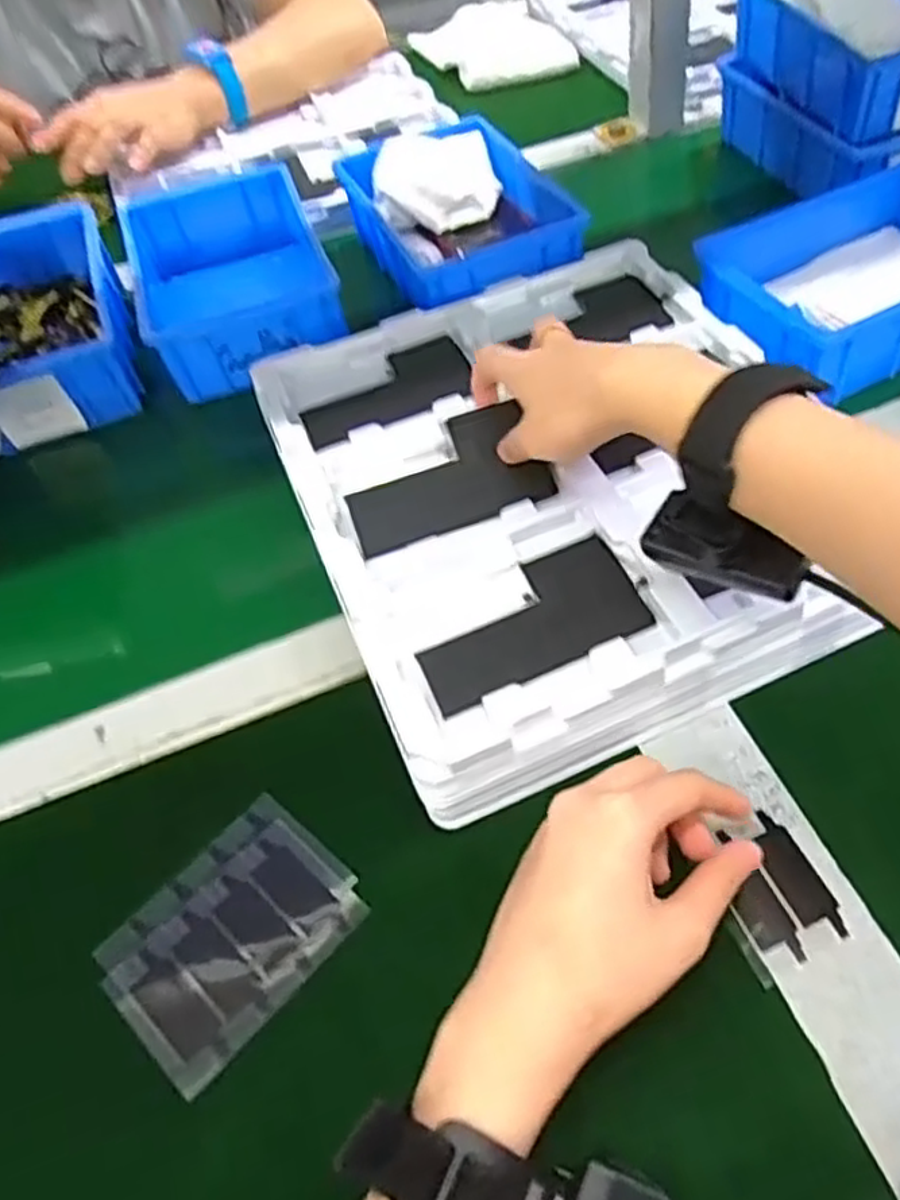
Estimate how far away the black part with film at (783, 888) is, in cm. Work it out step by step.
Opposite edges: (761, 811), (842, 938)
Real size ~ 6.4 cm
Size in the image = sqrt((842 - 761)**2 + (938 - 811)**2) = 151 px
Focal length ~ 840 px
Depth = focal length * real size / size in the image = 840 * 6.4 / 151 = 35.6 cm
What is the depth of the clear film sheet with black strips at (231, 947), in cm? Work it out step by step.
Opposite edges: (133, 1032), (323, 843)
Real size ~ 11.4 cm
Size in the image = sqrt((323 - 133)**2 + (1032 - 843)**2) = 268 px
Depth = focal length * real size / size in the image = 840 * 11.4 / 268 = 35.7 cm
